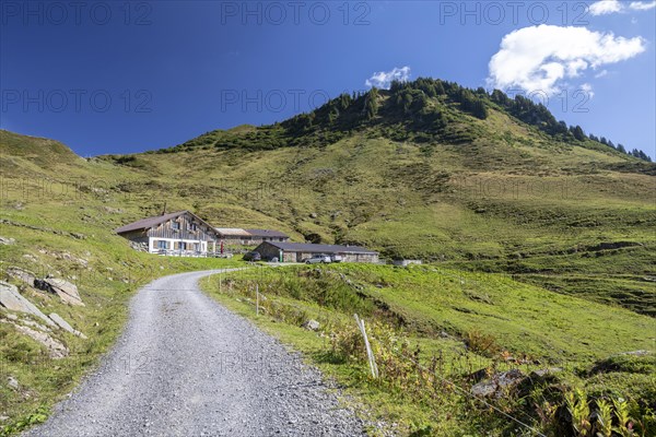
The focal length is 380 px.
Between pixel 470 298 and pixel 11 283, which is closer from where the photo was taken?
pixel 11 283

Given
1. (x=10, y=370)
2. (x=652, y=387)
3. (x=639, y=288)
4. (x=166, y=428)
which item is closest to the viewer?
(x=652, y=387)

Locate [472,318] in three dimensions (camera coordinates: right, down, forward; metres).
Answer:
(12.07, 8.34, 31.42)

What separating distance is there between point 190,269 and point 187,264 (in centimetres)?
204

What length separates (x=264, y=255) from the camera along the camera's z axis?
7662 cm

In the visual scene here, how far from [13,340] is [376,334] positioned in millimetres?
11383

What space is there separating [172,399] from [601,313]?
152 feet

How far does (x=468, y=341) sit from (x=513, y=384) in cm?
1703

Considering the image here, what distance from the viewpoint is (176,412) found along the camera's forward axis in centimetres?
841

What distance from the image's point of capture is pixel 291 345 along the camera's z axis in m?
13.8

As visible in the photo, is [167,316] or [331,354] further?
[167,316]

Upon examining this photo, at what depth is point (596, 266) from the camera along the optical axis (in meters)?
62.9

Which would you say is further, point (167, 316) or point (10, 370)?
point (167, 316)

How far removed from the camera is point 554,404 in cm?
683

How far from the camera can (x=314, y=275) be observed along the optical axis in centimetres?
3844

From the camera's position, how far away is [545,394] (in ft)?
24.0

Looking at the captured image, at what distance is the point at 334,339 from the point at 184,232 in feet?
211

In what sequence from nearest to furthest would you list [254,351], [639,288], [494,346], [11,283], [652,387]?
[652,387]
[254,351]
[11,283]
[494,346]
[639,288]

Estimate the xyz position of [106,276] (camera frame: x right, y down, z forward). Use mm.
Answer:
(-16449, 4346, 28016)

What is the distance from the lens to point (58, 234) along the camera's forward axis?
35.9 metres

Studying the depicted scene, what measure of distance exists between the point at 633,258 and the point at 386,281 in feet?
161

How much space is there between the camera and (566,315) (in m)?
37.8

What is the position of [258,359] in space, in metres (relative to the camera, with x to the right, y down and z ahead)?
(-2.22, 4.54, 12.08)
